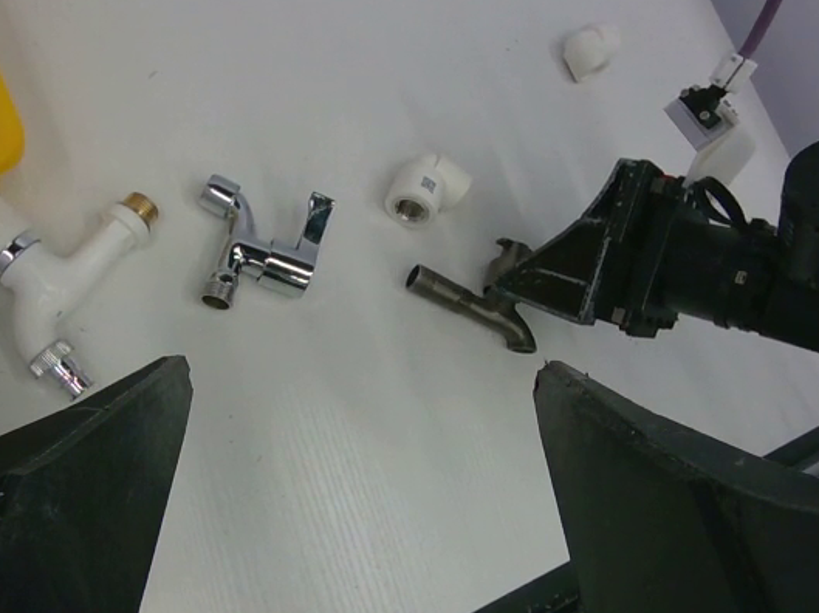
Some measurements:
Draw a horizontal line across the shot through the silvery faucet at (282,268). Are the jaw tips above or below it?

below

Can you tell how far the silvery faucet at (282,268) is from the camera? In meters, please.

0.361

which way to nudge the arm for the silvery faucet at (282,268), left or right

left

